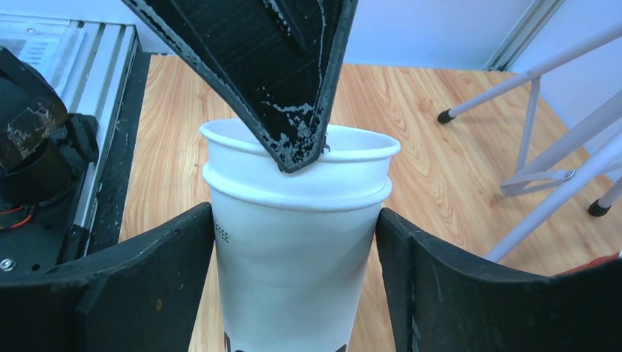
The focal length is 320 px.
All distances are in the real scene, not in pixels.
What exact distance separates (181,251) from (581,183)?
320 millimetres

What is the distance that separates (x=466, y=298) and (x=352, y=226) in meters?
0.055

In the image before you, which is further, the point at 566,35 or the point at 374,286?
the point at 566,35

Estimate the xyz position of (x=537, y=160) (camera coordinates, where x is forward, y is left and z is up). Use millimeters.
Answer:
(366, -270, 16)

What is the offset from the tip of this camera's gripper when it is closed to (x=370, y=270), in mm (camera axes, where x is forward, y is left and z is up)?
(196, -75, -87)

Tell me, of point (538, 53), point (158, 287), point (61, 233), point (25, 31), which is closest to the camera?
point (158, 287)

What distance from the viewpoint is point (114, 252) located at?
0.089m

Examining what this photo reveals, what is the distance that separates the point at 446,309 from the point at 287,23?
0.076 meters

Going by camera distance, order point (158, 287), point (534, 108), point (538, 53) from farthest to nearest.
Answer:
point (538, 53) > point (534, 108) > point (158, 287)

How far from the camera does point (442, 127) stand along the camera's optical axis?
0.503 meters

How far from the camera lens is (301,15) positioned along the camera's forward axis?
0.072 m

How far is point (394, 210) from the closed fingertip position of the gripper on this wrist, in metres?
0.273

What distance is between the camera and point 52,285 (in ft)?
0.180

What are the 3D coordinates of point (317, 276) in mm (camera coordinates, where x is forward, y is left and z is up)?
(116, -4, -38)

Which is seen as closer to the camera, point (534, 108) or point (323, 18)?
point (323, 18)

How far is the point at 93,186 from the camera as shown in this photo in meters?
0.346

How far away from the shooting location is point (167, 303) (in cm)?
9.8

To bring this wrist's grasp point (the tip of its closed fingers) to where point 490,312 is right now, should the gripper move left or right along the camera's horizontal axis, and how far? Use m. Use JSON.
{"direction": "right", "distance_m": 0.038}

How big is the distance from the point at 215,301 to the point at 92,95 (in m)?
0.323

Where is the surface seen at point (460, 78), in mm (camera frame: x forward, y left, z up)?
(595, -291, 183)

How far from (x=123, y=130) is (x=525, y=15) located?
734 millimetres

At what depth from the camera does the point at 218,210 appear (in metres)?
0.120

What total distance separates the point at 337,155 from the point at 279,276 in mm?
50

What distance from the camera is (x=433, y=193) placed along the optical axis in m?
0.422

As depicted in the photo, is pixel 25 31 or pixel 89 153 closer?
pixel 89 153

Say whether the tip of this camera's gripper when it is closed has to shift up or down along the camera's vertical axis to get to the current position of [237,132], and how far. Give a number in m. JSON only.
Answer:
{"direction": "up", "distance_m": 0.035}

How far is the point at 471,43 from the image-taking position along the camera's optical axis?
0.637 metres
